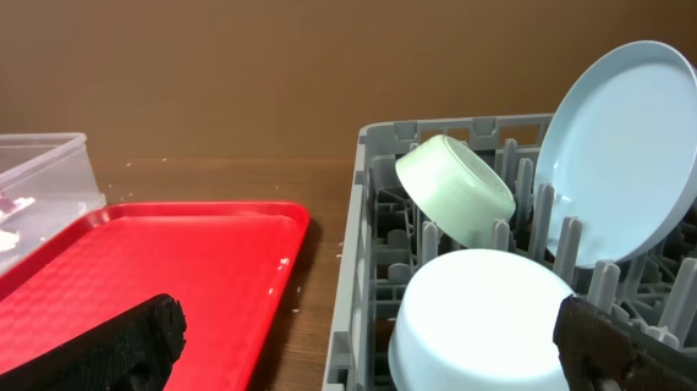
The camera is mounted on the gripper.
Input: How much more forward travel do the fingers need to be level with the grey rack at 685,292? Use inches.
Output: About 4.9 in.
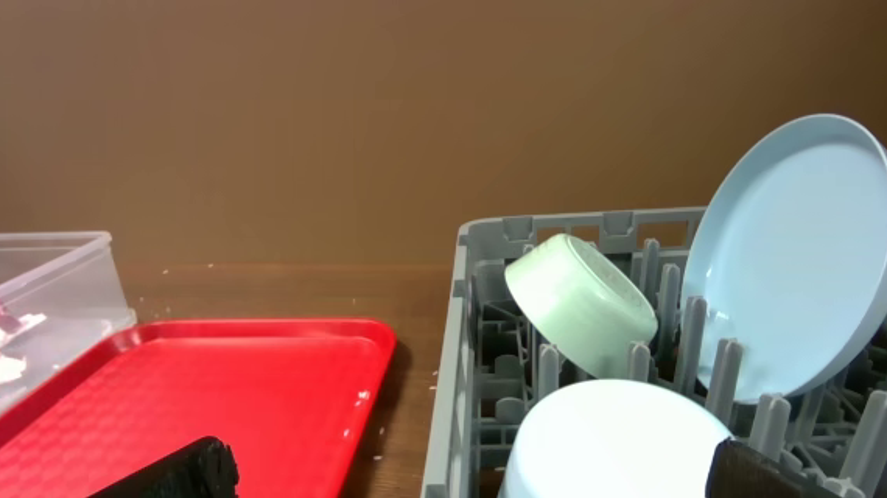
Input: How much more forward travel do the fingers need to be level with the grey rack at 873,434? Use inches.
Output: About 4.9 in.
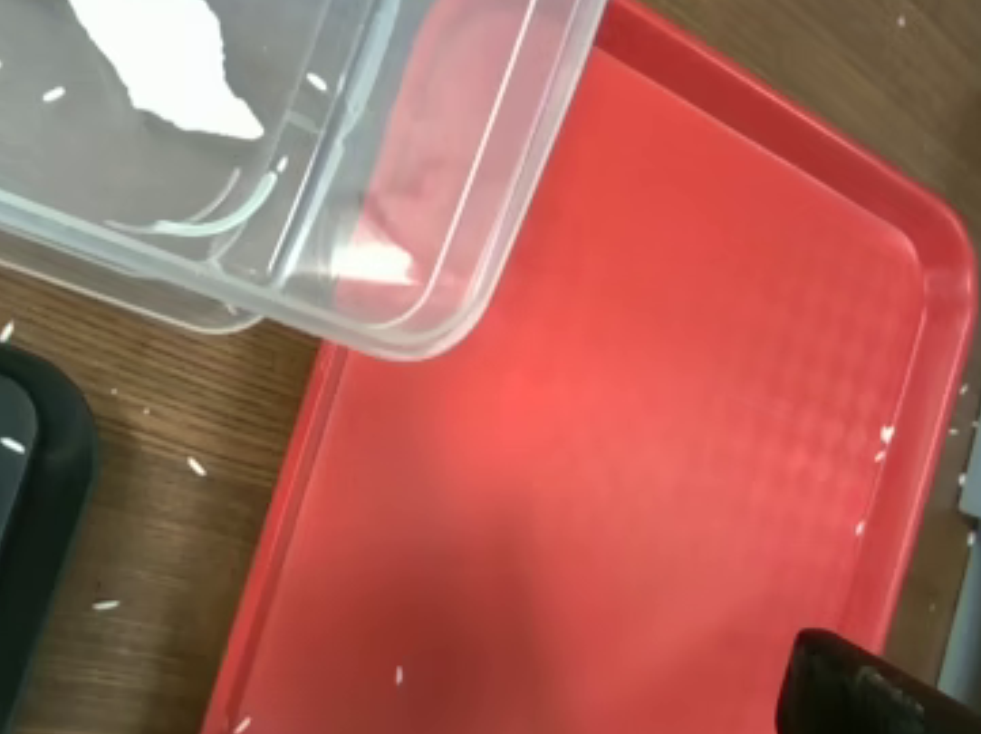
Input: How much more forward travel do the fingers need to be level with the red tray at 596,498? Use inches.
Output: About 7.9 in.
